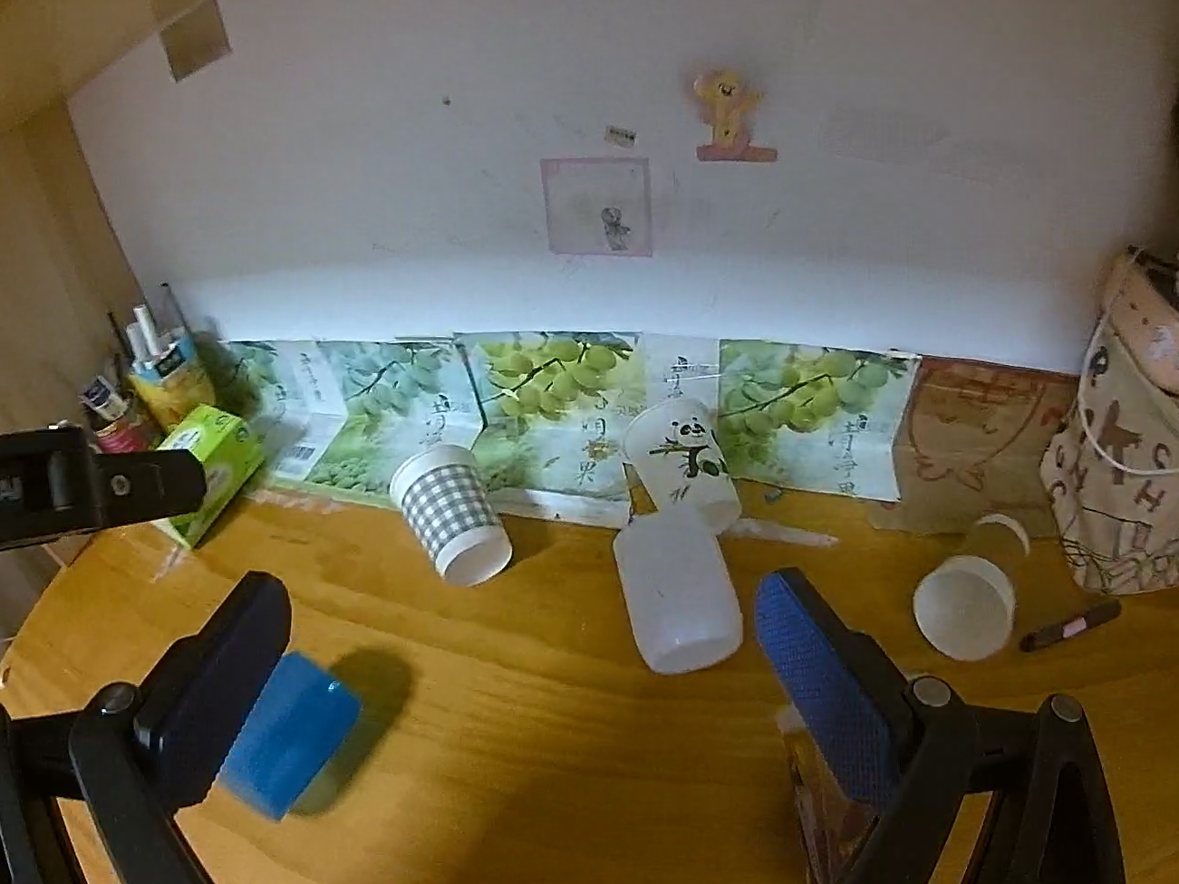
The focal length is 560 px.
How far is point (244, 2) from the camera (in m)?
0.299
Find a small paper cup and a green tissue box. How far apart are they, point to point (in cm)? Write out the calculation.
Small paper cup: at (438, 494), depth ≈ 37.4 cm
Green tissue box: at (217, 437), depth ≈ 47.2 cm
Gap across the image ≈ 23.3 cm
Depth gap = 47.2 - 37.4 = 9.8 cm
Straight-line distance = √(gap across the image² + depth gap²) = √(23.3² + 9.8²) = 25.3 cm
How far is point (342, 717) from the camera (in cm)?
28.8
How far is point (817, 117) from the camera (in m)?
0.262
